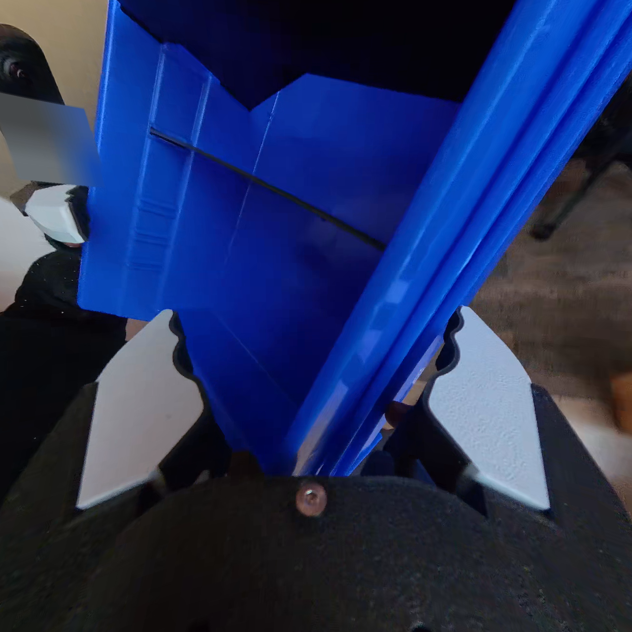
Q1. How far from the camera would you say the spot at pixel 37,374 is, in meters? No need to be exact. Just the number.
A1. 0.23

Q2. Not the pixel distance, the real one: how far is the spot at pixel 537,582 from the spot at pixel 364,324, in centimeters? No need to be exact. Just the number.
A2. 5

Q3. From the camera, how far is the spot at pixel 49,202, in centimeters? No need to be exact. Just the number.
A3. 16

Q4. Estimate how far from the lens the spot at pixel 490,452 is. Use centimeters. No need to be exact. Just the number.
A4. 6

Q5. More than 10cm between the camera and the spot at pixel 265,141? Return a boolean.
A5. true

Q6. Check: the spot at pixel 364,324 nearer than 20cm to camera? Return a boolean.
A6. true

